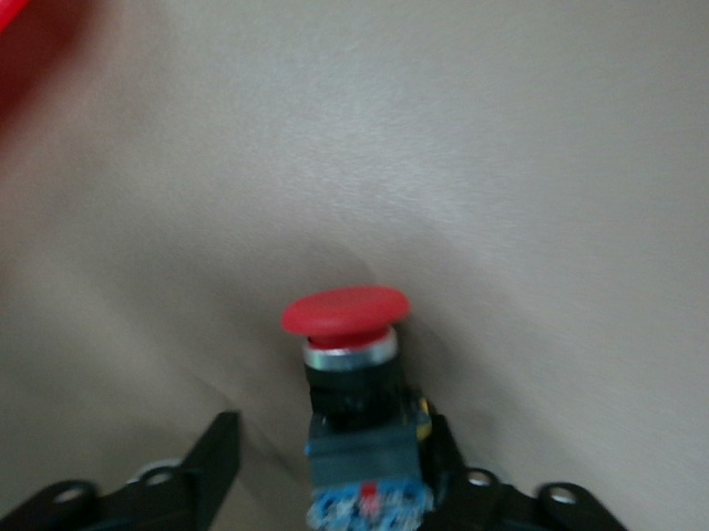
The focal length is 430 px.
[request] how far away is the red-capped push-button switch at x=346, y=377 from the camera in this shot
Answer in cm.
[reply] 12.2
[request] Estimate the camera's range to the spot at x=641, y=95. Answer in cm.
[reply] 13.8
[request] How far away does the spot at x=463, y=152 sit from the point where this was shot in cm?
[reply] 14.1
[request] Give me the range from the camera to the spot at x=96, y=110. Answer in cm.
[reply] 14.5
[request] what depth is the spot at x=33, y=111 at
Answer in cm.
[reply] 14.5
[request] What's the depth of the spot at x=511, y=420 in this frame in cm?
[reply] 15.1
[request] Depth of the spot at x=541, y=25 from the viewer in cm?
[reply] 13.7
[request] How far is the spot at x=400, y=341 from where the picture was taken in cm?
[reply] 14.9
